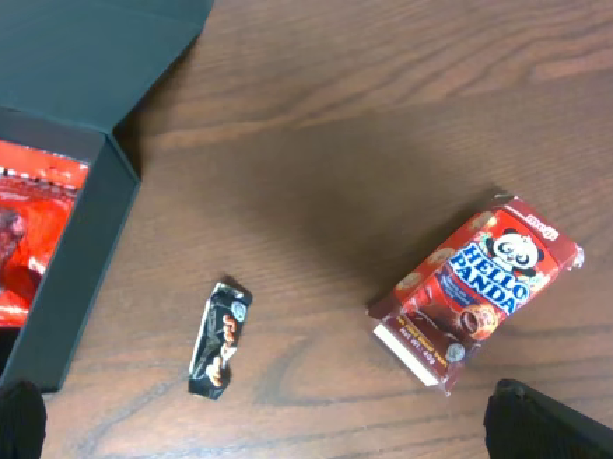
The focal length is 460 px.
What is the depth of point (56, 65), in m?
0.34
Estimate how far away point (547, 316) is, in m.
0.35
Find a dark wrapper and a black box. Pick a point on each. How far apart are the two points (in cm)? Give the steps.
Dark wrapper: pixel (228, 302), depth ≈ 33.9 cm
Black box: pixel (25, 72), depth ≈ 33.5 cm
Gap in the image plane ≈ 22.9 cm
Depth gap = 33.9 - 33.5 = 0.4 cm
Total distance = sqrt(gap in the image plane^2 + depth gap^2) = sqrt(22.9^2 + 0.4^2) = 22.9 cm
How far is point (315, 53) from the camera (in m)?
0.42
